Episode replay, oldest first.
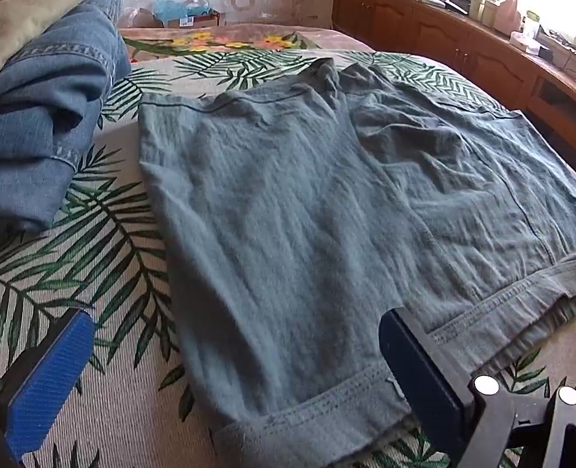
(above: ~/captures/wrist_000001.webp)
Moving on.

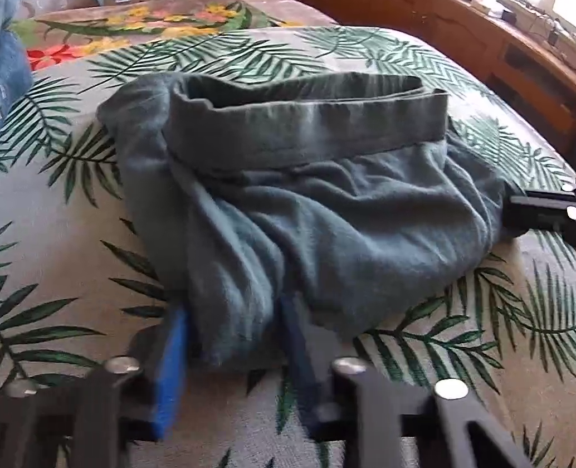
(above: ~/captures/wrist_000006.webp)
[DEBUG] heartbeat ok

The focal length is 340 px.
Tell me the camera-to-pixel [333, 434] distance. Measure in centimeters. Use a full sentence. The distance between the lens and pixel [333, 434] is 6.8 centimeters.
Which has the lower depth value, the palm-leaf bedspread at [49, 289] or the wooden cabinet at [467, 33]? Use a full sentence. Of the palm-leaf bedspread at [49, 289] and the wooden cabinet at [467, 33], the lower depth value goes to the palm-leaf bedspread.
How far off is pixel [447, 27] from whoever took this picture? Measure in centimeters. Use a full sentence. The z-distance from the camera to pixel [447, 27] is 110.6 centimeters.
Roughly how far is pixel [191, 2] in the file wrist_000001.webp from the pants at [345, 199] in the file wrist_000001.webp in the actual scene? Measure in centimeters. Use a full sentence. The straight-line distance between pixel [191, 2] in the file wrist_000001.webp and the pants at [345, 199] in the file wrist_000001.webp is 198.5 centimeters.
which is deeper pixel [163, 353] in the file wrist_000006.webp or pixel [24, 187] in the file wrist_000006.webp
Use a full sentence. Between pixel [163, 353] in the file wrist_000006.webp and pixel [24, 187] in the file wrist_000006.webp, the more distant from the lens is pixel [24, 187] in the file wrist_000006.webp.
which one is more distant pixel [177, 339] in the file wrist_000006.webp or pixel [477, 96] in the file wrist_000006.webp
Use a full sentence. Ranking pixel [177, 339] in the file wrist_000006.webp and pixel [477, 96] in the file wrist_000006.webp by depth, the farther comes out as pixel [477, 96] in the file wrist_000006.webp.
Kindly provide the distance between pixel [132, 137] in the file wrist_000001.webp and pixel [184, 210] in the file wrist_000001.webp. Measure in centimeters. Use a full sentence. As the crow flies, pixel [132, 137] in the file wrist_000001.webp to pixel [184, 210] in the file wrist_000001.webp is 10.5 centimeters.
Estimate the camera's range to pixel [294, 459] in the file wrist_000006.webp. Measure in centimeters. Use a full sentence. Pixel [294, 459] in the file wrist_000006.webp appears at a camera distance of 10.3 centimeters.
